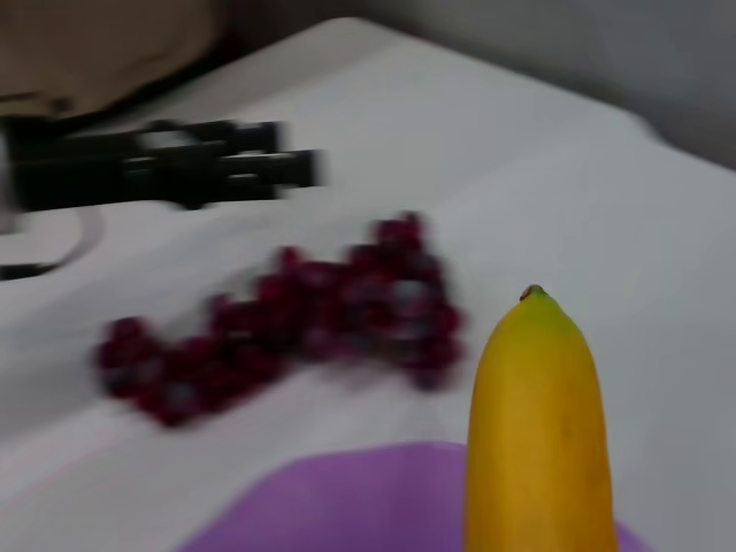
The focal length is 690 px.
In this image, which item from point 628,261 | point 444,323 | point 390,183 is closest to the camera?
point 444,323

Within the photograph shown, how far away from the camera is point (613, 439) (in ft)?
1.168

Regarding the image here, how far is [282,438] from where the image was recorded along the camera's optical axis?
38.3 cm

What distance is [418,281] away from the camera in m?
0.368

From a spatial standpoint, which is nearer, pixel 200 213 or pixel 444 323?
pixel 444 323

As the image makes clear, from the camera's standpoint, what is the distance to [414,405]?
15.32 inches

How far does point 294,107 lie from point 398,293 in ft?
1.296

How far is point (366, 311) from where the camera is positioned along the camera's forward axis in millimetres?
384

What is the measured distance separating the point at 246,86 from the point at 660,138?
421 mm

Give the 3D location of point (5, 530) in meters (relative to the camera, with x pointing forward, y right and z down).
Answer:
(0.362, -0.191, 0.131)

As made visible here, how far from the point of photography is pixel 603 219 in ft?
1.627

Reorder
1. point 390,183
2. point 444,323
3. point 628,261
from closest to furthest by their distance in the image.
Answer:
point 444,323
point 628,261
point 390,183

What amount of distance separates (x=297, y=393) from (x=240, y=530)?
3.85 inches

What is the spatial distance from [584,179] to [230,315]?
294 millimetres

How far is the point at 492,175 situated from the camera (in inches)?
22.05

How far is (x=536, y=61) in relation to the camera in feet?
2.252

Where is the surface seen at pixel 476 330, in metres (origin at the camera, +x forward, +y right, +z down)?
(0.427, 0.062, 0.033)

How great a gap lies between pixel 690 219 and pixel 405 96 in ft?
1.023

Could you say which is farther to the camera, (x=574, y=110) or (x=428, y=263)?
(x=574, y=110)

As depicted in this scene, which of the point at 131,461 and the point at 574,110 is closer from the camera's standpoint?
the point at 131,461

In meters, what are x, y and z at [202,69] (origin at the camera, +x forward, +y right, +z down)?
(0.794, -0.196, -0.236)

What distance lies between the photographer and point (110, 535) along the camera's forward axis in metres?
0.352

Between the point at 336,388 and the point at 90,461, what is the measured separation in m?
0.141
